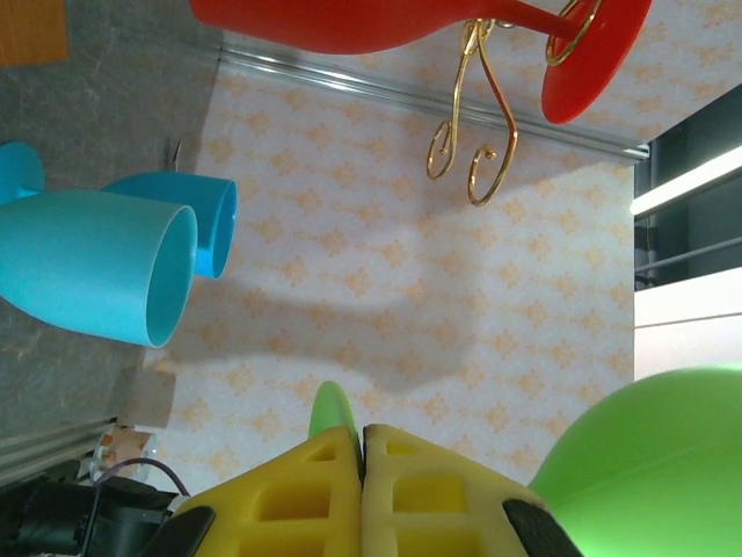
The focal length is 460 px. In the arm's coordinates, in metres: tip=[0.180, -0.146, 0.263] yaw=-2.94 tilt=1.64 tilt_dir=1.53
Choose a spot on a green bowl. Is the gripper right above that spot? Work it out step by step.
Green bowl: at (661, 465)
Where the gripper would land: (371, 448)
Offset right in the picture ≈ -0.009 m (measured in the arm's xy plane; from this camera angle, the point appears right of the landing spot)
Offset up in the picture ≈ -0.010 m
Picture right, in the arm's axes = (cos(yaw), sin(yaw)) = (cos(-2.94), sin(-2.94)) = (-0.980, -0.200)
Picture up, in the arm's axes = (-sin(yaw), cos(yaw)) = (0.200, -0.980)
Move = offset right × picture right + offset up × picture up = -0.009 × (-0.980, -0.200) + (-0.010) × (0.200, -0.980) = (0.007, 0.012) m
Target = tip + move = (0.180, -0.146) + (0.007, 0.012) = (0.187, -0.134) m
Length of the move = √(0.007² + 0.012²) = 0.014 m
Lined up (within 0.02 m)? 0.014 < 0.02, so yes
